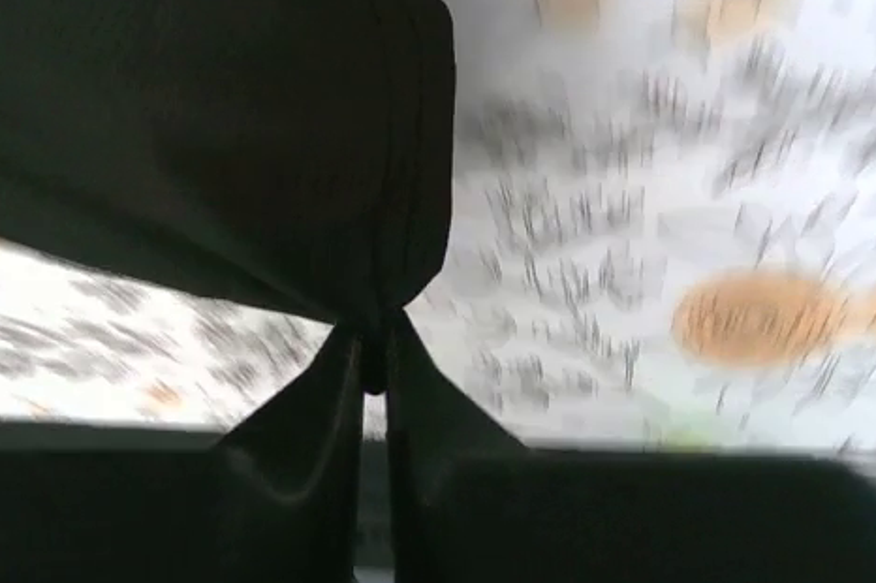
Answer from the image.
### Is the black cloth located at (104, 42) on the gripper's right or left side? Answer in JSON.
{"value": "left"}

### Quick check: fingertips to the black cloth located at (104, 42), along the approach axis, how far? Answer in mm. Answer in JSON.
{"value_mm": 30}

